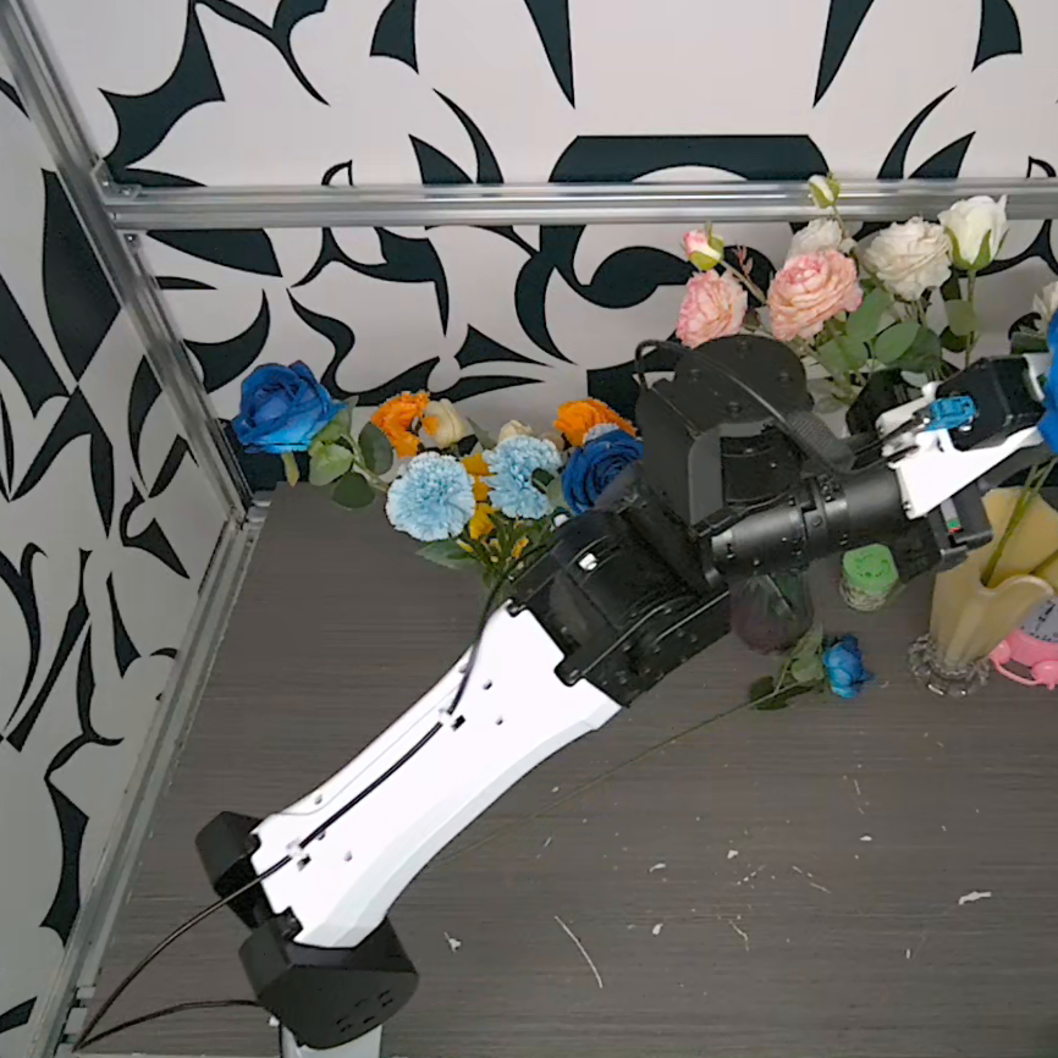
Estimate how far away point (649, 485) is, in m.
0.434
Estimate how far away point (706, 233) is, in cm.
69.9
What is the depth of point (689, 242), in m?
0.700
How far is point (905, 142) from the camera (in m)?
0.927
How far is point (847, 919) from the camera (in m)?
0.884
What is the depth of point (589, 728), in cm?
43.4
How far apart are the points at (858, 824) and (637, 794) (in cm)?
22.8
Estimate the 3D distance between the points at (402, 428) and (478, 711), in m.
0.452
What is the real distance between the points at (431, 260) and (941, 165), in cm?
54.5
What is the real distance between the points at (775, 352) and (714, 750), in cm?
65.8
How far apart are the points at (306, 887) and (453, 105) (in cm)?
76.4
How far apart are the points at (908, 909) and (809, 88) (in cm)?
78.9
